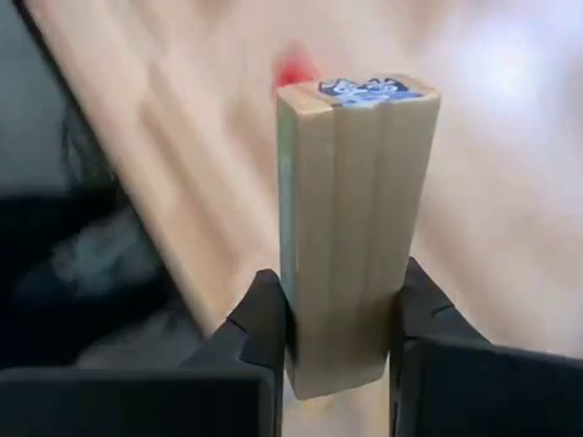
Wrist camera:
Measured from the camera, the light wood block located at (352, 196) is 2.8 in away.
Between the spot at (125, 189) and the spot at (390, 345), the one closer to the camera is the spot at (390, 345).
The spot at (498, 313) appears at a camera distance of 12.5 in.
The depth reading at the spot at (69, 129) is 18.2 in.
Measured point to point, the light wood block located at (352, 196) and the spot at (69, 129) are 19.5 in apart.
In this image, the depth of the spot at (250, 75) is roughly 14.8 in.
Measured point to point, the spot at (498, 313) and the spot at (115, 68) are 18.1 in apart.
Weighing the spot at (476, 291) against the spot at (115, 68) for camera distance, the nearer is the spot at (476, 291).
